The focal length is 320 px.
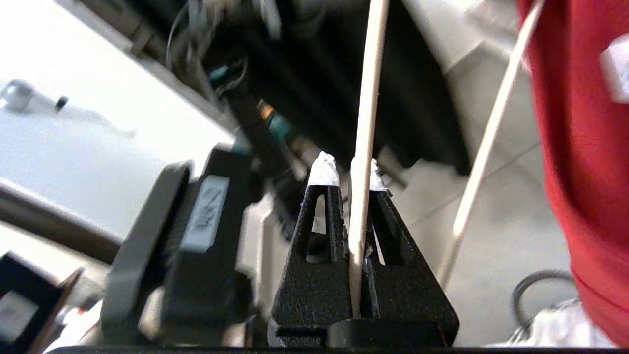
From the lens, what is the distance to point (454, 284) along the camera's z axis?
983mm

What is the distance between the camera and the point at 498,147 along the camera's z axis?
113.9 cm

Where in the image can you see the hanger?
(366,123)

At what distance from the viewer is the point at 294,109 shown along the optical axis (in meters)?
0.604
